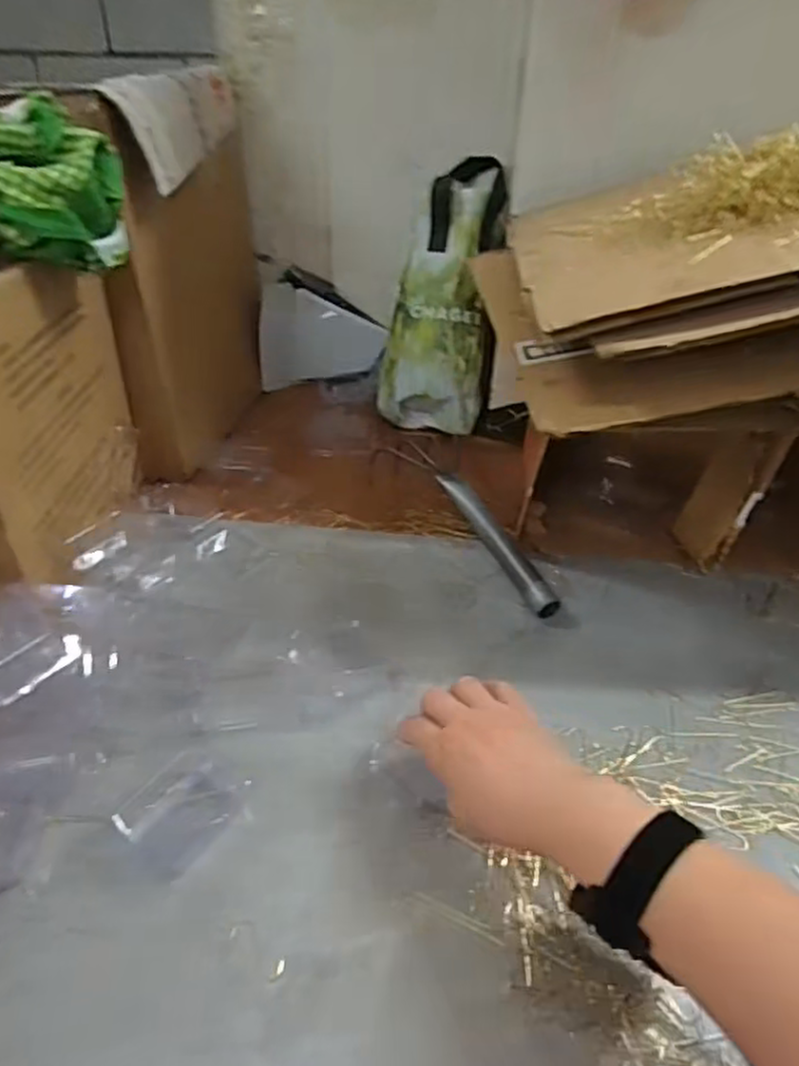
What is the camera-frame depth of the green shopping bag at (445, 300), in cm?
87.7
